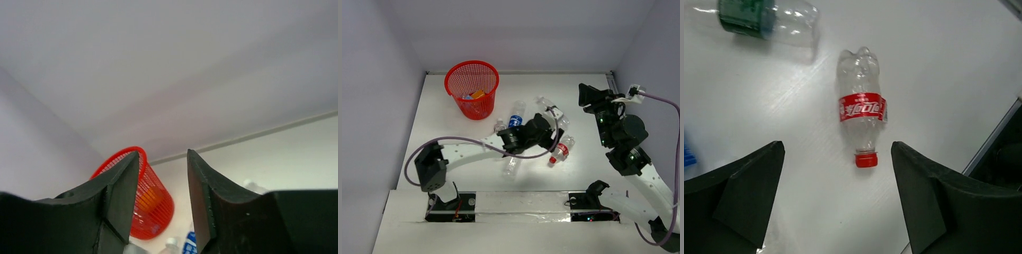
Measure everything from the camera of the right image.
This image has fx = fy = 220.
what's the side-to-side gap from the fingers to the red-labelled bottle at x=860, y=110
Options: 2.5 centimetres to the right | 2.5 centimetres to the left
2.5 centimetres to the right
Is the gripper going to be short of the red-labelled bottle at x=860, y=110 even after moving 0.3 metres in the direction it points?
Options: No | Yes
No
